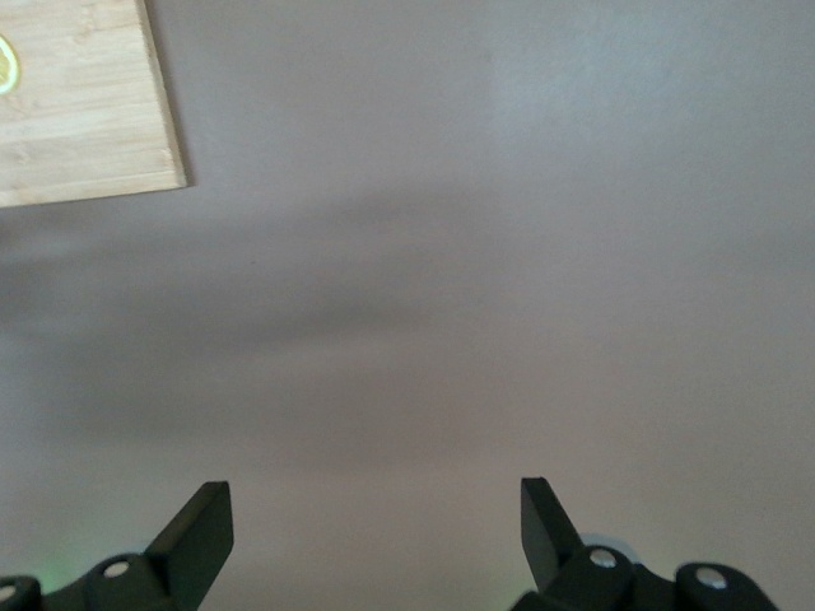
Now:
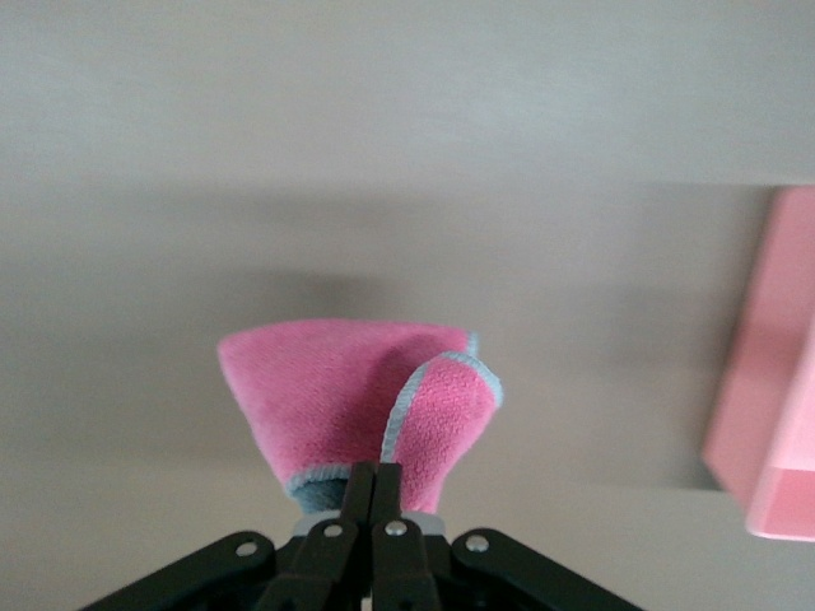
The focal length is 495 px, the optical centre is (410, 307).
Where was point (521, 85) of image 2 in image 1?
[770, 44]
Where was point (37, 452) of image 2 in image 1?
[309, 484]
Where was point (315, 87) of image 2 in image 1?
[549, 96]
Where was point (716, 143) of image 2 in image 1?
out of view
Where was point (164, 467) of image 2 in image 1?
[425, 484]
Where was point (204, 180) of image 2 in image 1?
[447, 207]
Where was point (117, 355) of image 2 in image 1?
[376, 385]
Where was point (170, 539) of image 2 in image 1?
[434, 550]
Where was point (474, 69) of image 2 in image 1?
[715, 40]
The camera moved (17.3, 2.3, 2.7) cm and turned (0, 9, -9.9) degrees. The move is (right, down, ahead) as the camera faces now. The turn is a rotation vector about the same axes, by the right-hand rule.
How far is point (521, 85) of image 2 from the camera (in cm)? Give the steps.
Match in image 1: (770, 44)
Lens distortion: small
With the camera's turn undone = (770, 44) rotated by (0, -9, 9.9) degrees = (697, 123)
Parallax in x = 697 − 521 = 176 px
Pixels from centre = 697 − 410 = 287 px
Depth = (focal length × move right − pixels from centre × move ahead) ÷ parallax = (495 × 17.3 − 287 × 2.7) ÷ 176 = (8563.5 − 774.9) ÷ 176 = 7788.6 ÷ 176 = 44.3 cm
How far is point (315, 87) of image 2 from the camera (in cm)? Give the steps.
Match in image 1: (549, 96)
Lens distortion: small
With the camera's turn undone = (549, 96) rotated by (0, -9, 9.9) degrees = (501, 123)
Parallax in x = 501 − 315 = 186 px
Pixels from centre = 501 − 410 = 91 px
Depth = (focal length × move right − pixels from centre × move ahead) ÷ parallax = (495 × 17.3 − 91 × 2.7) ÷ 186 = (8563.5 − 245.7) ÷ 186 = 8317.8 ÷ 186 = 44.7 cm
